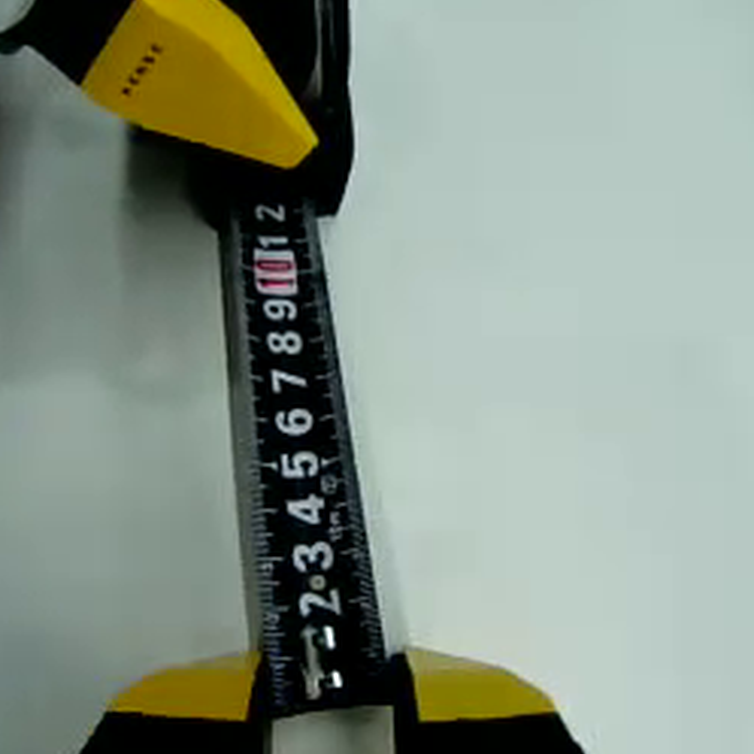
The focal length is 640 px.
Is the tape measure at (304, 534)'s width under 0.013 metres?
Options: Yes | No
No
